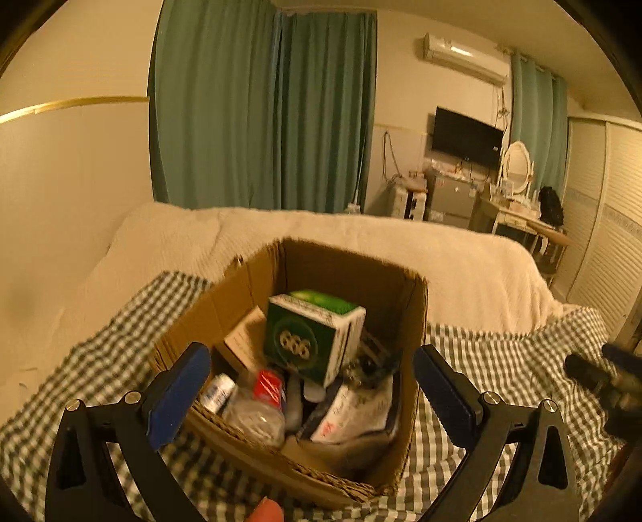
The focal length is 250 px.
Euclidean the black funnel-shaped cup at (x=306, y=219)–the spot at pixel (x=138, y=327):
no black funnel-shaped cup visible
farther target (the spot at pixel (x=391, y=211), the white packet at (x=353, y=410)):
the spot at pixel (x=391, y=211)
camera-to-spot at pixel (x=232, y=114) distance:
130.0 centimeters
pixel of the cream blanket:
(x=441, y=249)
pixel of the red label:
(x=265, y=397)
